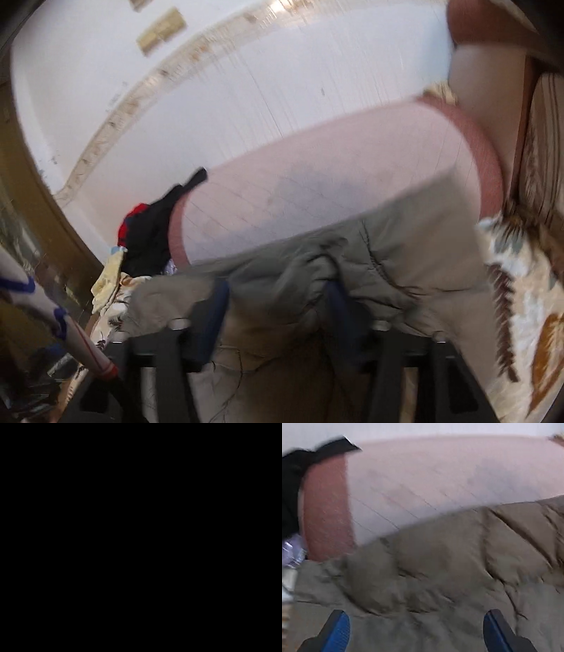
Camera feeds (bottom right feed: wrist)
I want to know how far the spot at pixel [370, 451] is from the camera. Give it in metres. 0.528 m
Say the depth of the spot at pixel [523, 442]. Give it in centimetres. 64.8 cm
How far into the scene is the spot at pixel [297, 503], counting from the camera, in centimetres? 46.1 cm
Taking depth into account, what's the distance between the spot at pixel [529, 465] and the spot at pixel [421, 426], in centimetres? 30.1 cm
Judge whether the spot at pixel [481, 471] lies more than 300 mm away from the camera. yes
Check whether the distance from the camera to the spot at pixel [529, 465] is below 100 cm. yes
